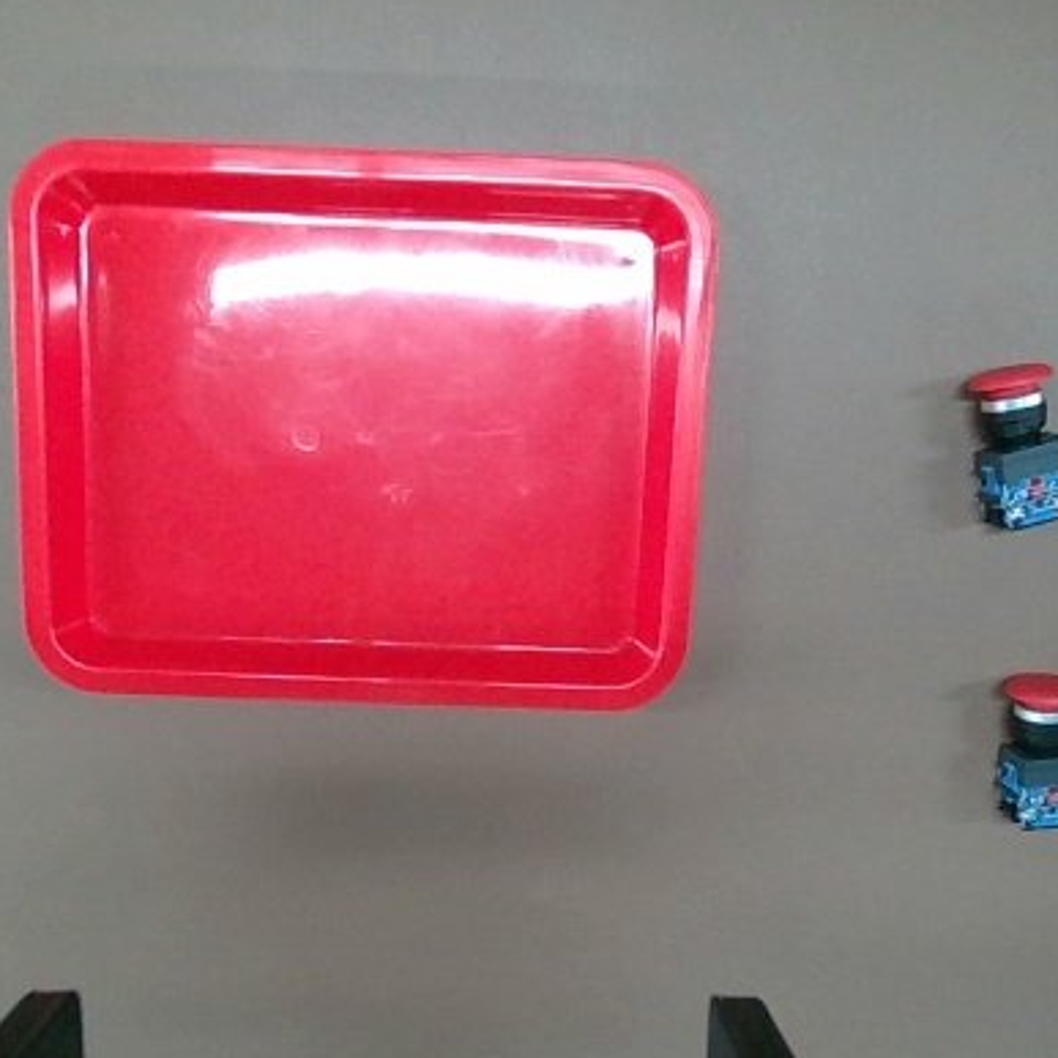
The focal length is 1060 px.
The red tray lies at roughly 51.2 centimeters from the camera.
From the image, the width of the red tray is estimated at 33.0 centimeters.
